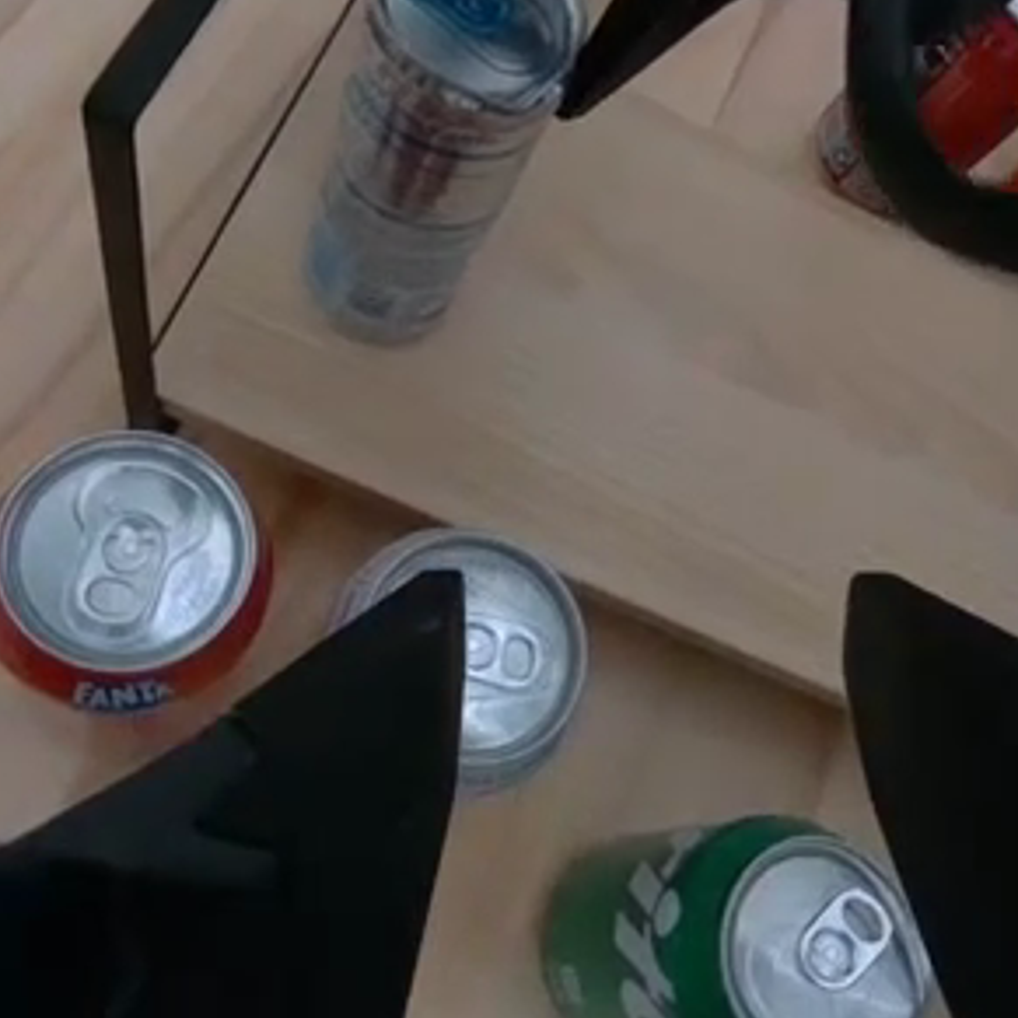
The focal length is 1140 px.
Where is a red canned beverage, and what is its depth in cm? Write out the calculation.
Position in the image: (120, 568)
Edges: (62, 448), (171, 694)
Size in the image = √((171 − 62)² + (694 − 448)²) = 269 px
Actual size ≈ 6.0 cm
Depth = focal length × actual size ÷ size in the image = 1140 × 6.0 ÷ 269 = 25.4 cm
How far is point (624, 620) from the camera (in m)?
0.410
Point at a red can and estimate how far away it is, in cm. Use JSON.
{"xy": [1009, 68], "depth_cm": 43.4}
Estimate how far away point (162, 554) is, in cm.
25.0
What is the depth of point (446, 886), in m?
0.357
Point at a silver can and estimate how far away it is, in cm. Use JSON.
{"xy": [456, 85], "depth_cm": 25.4}
